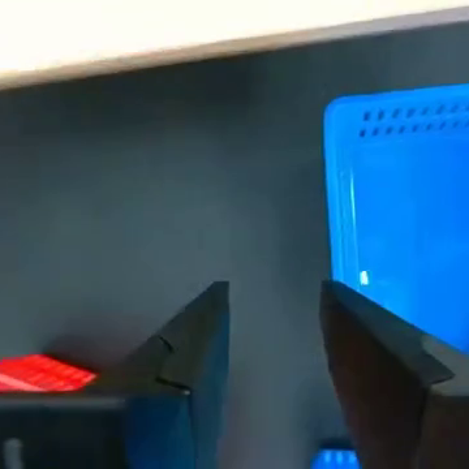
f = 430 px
1. Fingertips to the red basket at pixel column 34, row 373, what's the distance?
A: 489 mm
B: 229 mm
B
2. Find the gripper displacement, left-right and up-down in the camera view, that aligns it with the blue basket at pixel column 463, row 162.
A: left 120 mm, up 7 mm
B: right 120 mm, up 7 mm
B
3. How far in front of the end effector tip, along its axis, is the blue basket at pixel column 463, row 162?
A: 333 mm
B: 156 mm
B
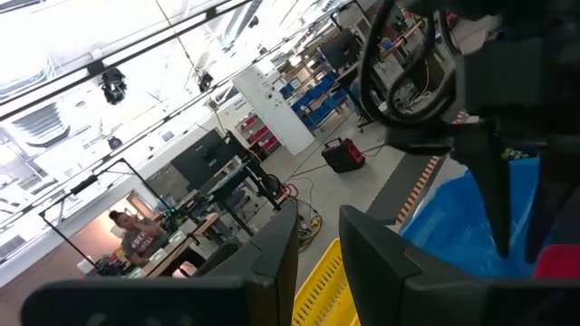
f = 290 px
4. Fingertips to the yellow basket at pixel column 323, row 300, what's the distance?
A: 299 mm
B: 137 mm
C: 653 mm
A
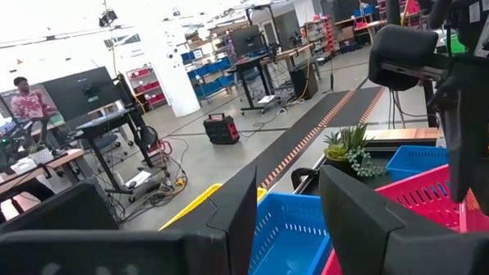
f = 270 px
5. Fingertips to the blue basket at pixel column 292, row 245, what's the distance?
A: 274 mm
B: 523 mm
A
